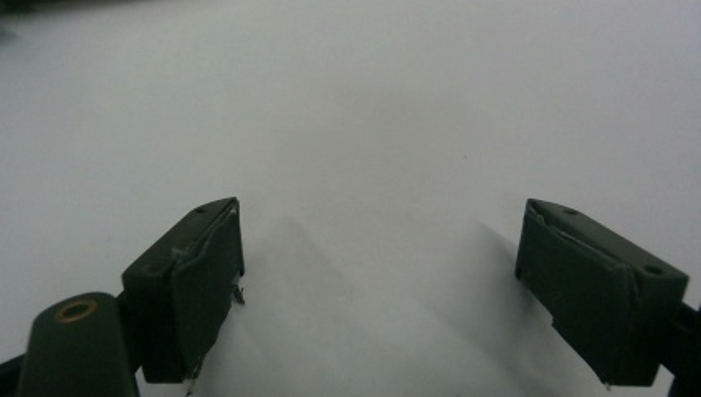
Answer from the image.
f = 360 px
> What is the depth separation between the spot at (470,172) and the spot at (430,62), the farther of the two?
A) 2.6 cm
B) 4.5 cm
A)
> What is the depth separation between the spot at (668,209) and the spot at (670,32), the farther of the two?
A) 4.2 cm
B) 7.4 cm
A)
> What is the depth separation between the spot at (60,298) and the spot at (498,70), the farther of the two?
A) 9.0 cm
B) 4.5 cm
B)
> Q: distance between the spot at (668,209) and the spot at (60,298)?
A) 11.8 cm
B) 18.6 cm
C) 7.5 cm
B)
> Measure the straight-line distance from the spot at (430,62) to the spot at (670,32).
A) 3.3 cm
B) 6.0 cm
C) 11.0 cm
C)
> How long would a straight line from the spot at (599,217) to the spot at (470,172) be?
A) 2.5 cm
B) 7.2 cm
C) 4.2 cm
D) 12.4 cm
C)
> How far does the camera sit from the spot at (599,217)?
A) 11.4 cm
B) 27.5 cm
C) 7.3 cm
D) 17.7 cm
A)
